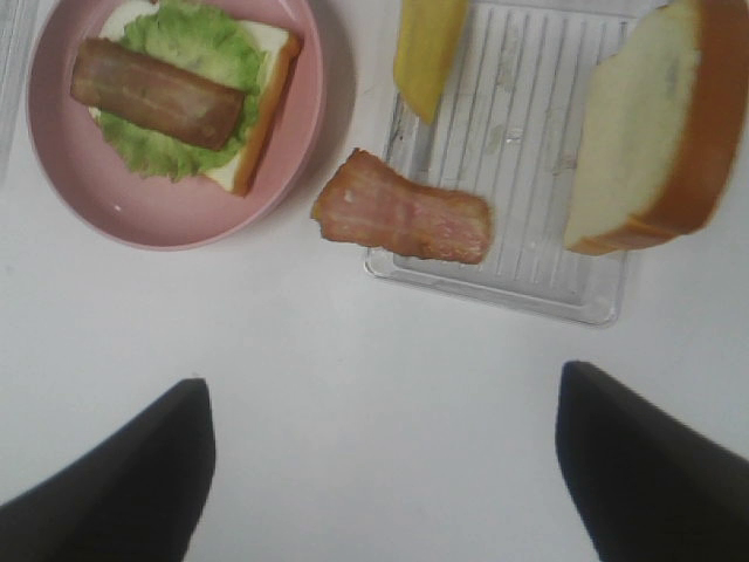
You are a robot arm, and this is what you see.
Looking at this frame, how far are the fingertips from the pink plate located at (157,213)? The gap is 30.9 cm.
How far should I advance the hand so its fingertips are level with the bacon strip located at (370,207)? About 18.5 cm along the axis.
